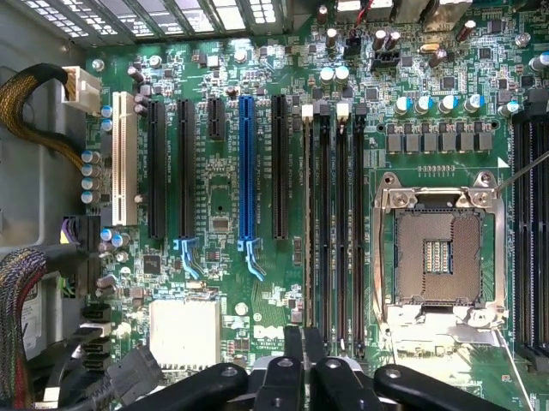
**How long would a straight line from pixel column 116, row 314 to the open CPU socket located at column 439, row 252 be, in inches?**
Roughly 8.5 inches.

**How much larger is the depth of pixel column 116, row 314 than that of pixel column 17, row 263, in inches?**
Roughly 3.0 inches.

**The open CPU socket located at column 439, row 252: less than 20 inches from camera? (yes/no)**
Yes.

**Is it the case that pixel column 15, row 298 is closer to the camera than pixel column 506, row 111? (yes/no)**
Yes.

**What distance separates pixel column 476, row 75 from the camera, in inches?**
Roughly 8.0 inches.

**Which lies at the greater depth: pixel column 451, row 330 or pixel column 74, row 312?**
Pixel column 74, row 312.

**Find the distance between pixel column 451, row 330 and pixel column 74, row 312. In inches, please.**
Roughly 9.5 inches.

